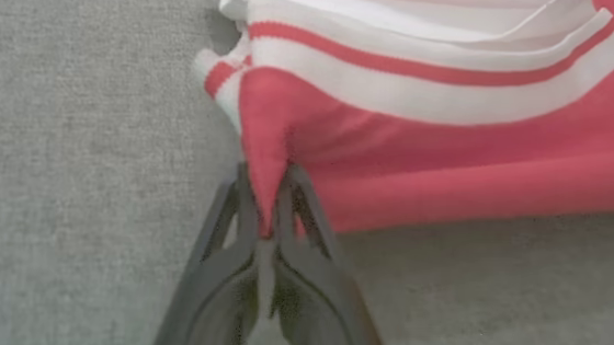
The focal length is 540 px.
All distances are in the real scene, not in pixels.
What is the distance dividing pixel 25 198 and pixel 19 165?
0.01m

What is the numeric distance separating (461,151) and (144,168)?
0.274 feet

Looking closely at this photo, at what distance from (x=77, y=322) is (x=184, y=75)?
0.272ft

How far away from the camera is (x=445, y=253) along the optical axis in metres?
0.14

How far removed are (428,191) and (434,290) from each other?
24 mm

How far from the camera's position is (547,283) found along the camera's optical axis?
0.476 ft

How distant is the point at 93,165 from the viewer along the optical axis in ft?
0.43

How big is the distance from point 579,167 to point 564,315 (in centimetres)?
4.2

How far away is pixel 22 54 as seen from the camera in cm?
15.3

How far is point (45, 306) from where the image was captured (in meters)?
0.11

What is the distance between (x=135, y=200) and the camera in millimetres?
129

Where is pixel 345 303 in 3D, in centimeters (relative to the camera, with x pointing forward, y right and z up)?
(7.5, 0.5, -1.8)

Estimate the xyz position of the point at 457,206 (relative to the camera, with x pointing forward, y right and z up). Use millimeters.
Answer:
(139, 38, -8)

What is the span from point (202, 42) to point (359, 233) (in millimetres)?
85

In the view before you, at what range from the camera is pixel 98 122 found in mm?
142

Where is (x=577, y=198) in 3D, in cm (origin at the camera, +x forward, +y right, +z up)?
(15.4, 7.4, -0.7)

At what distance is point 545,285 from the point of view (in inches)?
5.69

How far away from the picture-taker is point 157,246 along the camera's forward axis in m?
0.12
